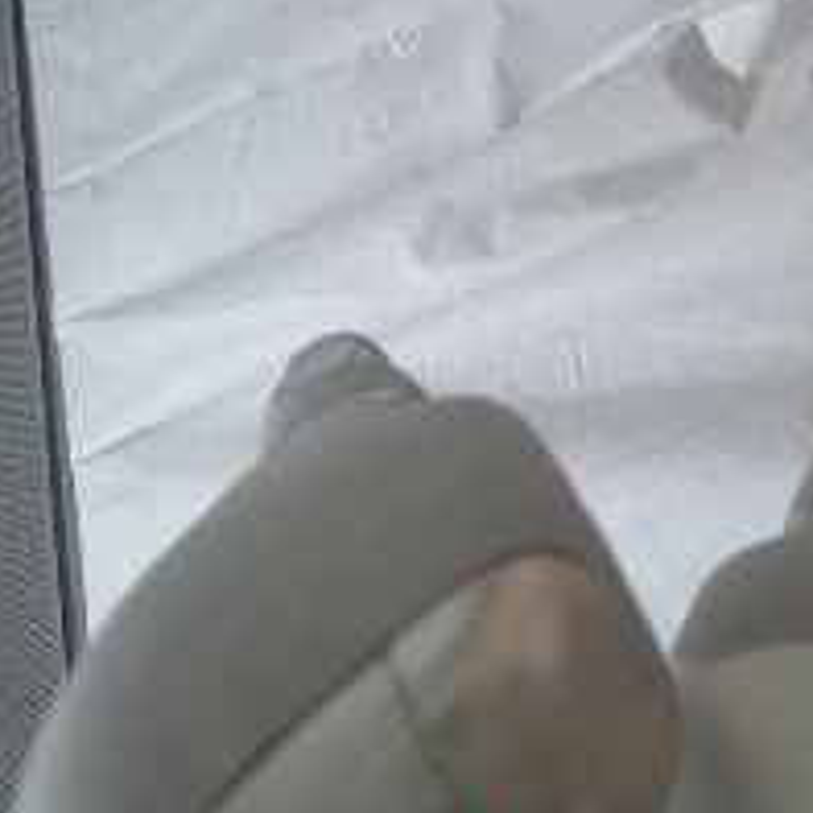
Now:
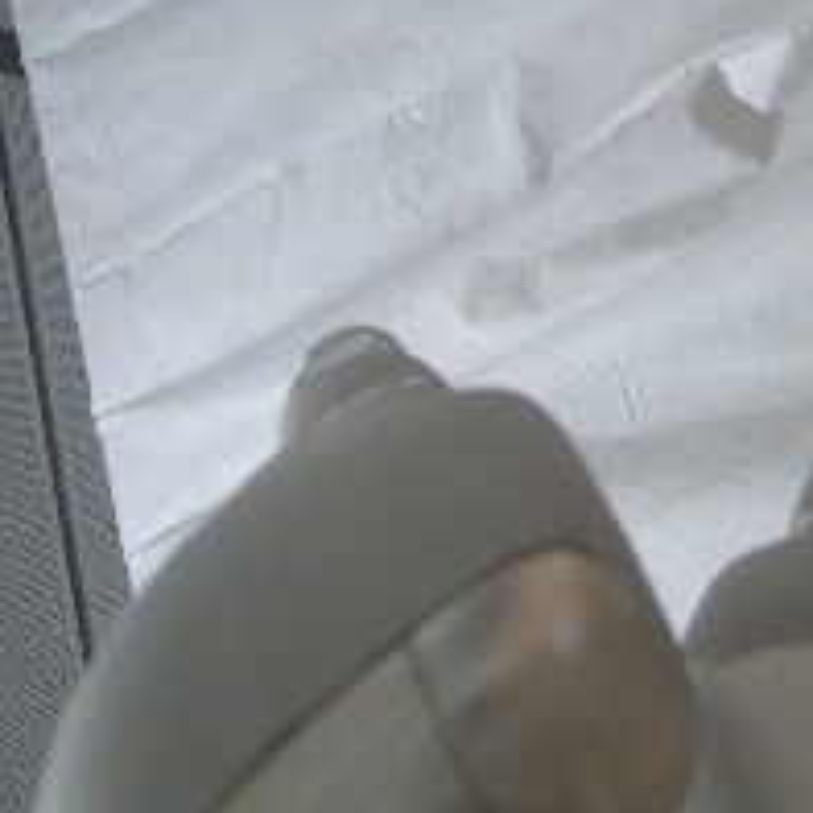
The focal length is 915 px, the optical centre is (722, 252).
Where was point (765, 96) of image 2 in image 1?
[744, 60]
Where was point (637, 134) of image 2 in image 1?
[611, 86]
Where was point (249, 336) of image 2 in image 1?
[210, 257]
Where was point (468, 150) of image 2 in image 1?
[442, 90]
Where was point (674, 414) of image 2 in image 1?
[623, 380]
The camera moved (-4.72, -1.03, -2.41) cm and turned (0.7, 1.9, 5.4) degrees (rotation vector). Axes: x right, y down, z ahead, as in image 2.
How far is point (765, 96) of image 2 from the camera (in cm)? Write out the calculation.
In image 1: (744, 60)
Lens distortion: small, but non-square pixels can throw off triangulation
Estimated depth ≈ 65.2 cm
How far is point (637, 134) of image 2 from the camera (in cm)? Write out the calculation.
In image 1: (611, 86)
Lens distortion: small, but non-square pixels can throw off triangulation
Estimated depth ≈ 66.1 cm
